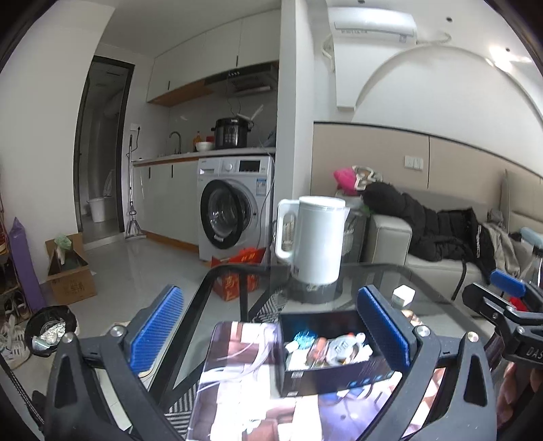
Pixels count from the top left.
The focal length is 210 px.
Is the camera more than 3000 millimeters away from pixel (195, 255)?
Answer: no
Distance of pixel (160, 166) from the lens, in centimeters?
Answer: approx. 178.9 centimeters
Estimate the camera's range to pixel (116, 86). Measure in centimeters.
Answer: approx. 178.5 centimeters
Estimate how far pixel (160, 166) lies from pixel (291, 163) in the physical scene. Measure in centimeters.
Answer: approx. 133.4 centimeters
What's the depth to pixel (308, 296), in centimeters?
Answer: approx. 48.9 centimeters
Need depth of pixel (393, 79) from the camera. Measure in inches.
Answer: approx. 49.6 inches
